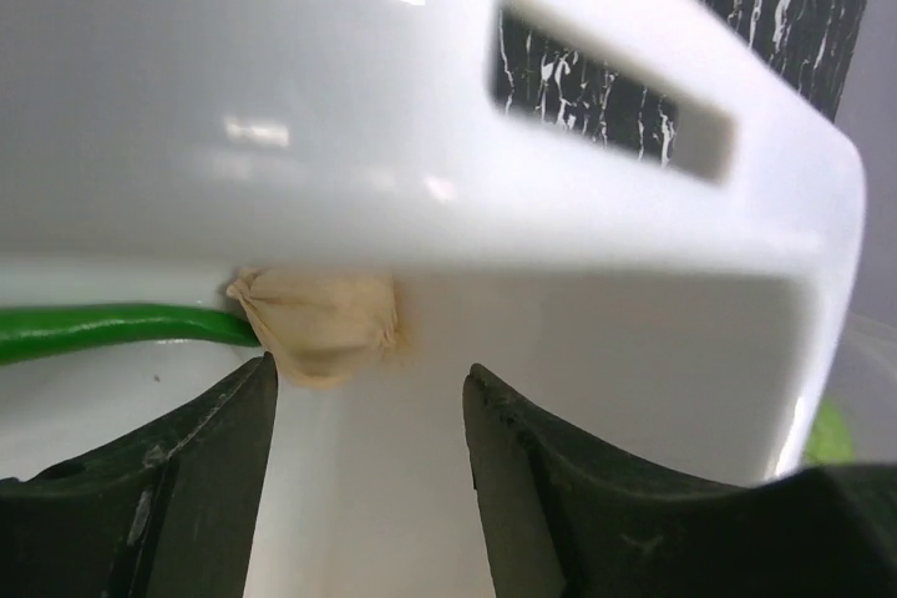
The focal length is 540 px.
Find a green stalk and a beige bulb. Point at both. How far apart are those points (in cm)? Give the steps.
Green stalk: at (42, 334), depth ~ 13.9 cm
Beige bulb: at (317, 327), depth ~ 15.9 cm
Gap in the image plane ~ 6.9 cm
Depth gap = 15.9 - 13.9 = 2.0 cm
Total distance = sqrt(gap in the image plane**2 + depth gap**2) = sqrt(6.9**2 + 2.0**2) = 7.2 cm
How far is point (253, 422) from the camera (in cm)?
12.2
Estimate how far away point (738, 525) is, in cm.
4.1
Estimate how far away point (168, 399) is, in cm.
17.5
